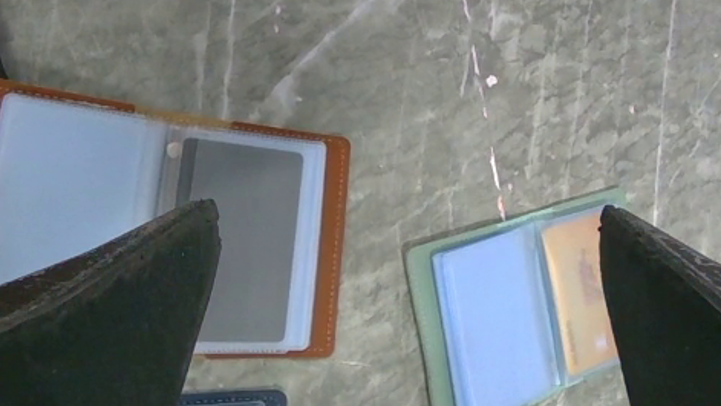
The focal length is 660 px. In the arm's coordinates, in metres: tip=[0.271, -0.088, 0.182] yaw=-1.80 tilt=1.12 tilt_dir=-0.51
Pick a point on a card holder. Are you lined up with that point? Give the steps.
Card holder: at (490, 304)
Spot straight below the gripper: (234, 229)
Gap right in the image ≈ 0.138 m
Gap up in the image ≈ -0.038 m
Image right, in the arm's axes = (cos(yaw), sin(yaw)) = (cos(-1.80), sin(-1.80)) = (-0.227, -0.974)
Image up, in the arm's axes = (-sin(yaw), cos(yaw)) = (0.974, -0.227)
Move = gap right · image right + gap up · image up = 0.138 · (-0.227, -0.974) + (-0.038) · (0.974, -0.227) = (-0.068, -0.126) m
New position = tip + move = (0.271, -0.088) + (-0.068, -0.126) = (0.203, -0.214) m
Length of the move = √((-0.068)² + (-0.126)²) = 0.143 m
Lined up (within 0.02 m)? 0.143 ≥ 0.02, so no
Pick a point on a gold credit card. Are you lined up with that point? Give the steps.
Gold credit card: at (571, 235)
Spot straight below the gripper: (234, 229)
Gap right in the image ≈ 0.194 m
Gap up in the image ≈ 0.000 m
Image right, in the arm's axes = (cos(yaw), sin(yaw)) = (cos(-1.80), sin(-1.80)) = (-0.227, -0.974)
Image up, in the arm's axes = (-sin(yaw), cos(yaw)) = (0.974, -0.227)
Move = gap right · image right + gap up · image up = 0.194 · (-0.227, -0.974) + 0.000 · (0.974, -0.227) = (-0.044, -0.189) m
New position = tip + move = (0.271, -0.088) + (-0.044, -0.189) = (0.227, -0.277) m
Length of the move = √((-0.044)² + (-0.189)²) = 0.194 m
Lined up (within 0.02 m)? 0.194 ≥ 0.02, so no
